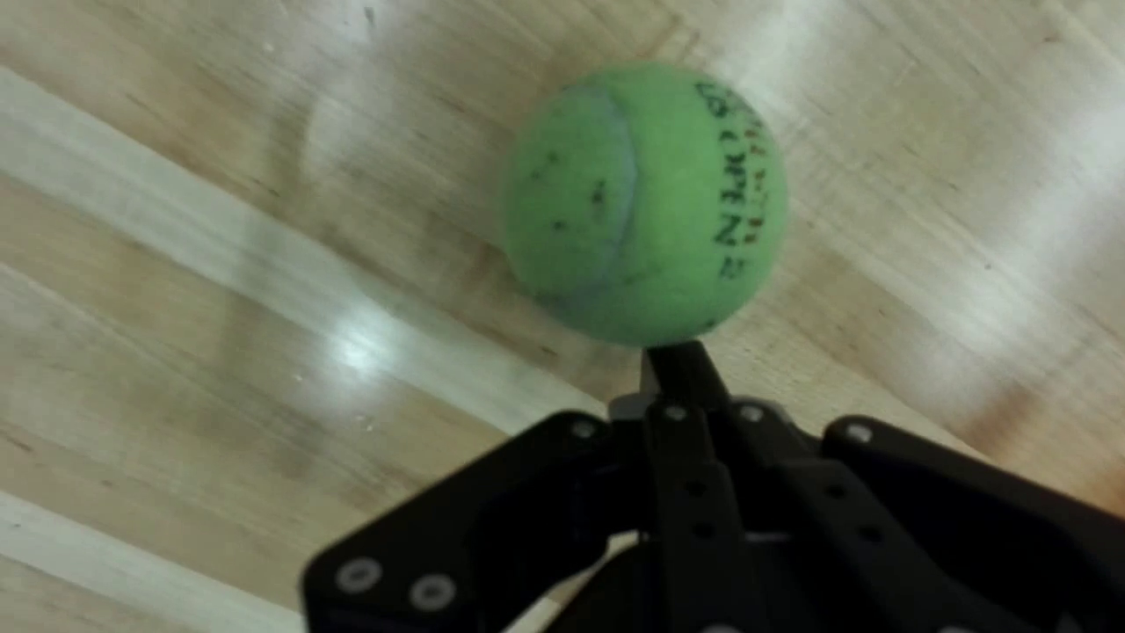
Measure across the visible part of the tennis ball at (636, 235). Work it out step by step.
Physical size ~ 6.0 cm
Edges: (611, 341), (677, 67)
Apparent size = sqrt((677 - 611)**2 + (341 - 67)**2) = 282 px
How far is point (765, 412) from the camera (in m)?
0.13
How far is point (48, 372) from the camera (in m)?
0.20
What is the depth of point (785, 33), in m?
0.17
